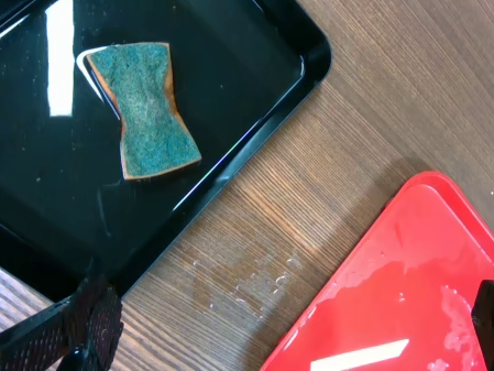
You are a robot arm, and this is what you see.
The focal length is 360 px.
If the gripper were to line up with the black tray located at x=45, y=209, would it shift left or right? Left.
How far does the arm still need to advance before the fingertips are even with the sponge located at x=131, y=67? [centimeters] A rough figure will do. 17 cm.
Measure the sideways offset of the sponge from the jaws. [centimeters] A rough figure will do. Left by 11 cm.
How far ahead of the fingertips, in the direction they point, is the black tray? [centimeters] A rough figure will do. 14 cm.
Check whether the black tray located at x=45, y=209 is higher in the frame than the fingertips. Yes.
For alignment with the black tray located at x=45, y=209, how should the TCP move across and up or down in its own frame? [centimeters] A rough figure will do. Left by 18 cm / down by 6 cm.
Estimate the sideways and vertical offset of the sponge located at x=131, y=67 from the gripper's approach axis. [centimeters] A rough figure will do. Left by 11 cm / up by 3 cm.
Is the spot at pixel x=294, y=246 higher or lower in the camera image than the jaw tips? Higher.
